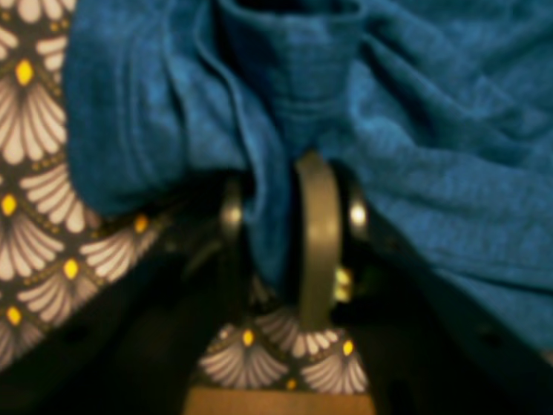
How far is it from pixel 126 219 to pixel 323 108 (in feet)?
0.236

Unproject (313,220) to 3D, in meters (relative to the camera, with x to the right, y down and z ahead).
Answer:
(0.009, 0.003, 0.092)

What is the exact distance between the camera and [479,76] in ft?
0.388

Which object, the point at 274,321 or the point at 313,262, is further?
the point at 274,321

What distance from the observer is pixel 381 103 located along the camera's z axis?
4.63 inches

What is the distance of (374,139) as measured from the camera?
0.372 feet

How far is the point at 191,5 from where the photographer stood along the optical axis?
0.101 meters

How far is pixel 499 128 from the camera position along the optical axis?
0.403 feet

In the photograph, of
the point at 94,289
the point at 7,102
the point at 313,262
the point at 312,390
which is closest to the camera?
the point at 313,262

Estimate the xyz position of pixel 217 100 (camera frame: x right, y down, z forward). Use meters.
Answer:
(-0.014, -0.027, 0.100)

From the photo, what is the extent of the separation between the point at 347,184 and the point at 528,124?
0.227 ft

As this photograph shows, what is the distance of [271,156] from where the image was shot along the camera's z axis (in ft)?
0.337

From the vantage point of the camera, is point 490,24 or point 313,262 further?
point 490,24

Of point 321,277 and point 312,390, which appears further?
point 312,390

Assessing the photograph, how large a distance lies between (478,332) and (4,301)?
0.141 meters

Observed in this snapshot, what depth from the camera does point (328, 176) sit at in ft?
0.323

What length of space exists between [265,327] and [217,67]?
0.094 m

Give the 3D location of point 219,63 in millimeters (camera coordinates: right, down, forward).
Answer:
(-14, -36, 101)

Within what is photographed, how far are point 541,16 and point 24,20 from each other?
0.477ft

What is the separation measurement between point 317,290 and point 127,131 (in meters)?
0.061

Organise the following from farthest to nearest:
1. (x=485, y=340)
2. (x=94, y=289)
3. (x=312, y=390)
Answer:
(x=312, y=390)
(x=94, y=289)
(x=485, y=340)

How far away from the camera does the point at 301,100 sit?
4.00 inches

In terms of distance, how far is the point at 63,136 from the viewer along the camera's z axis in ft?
0.391
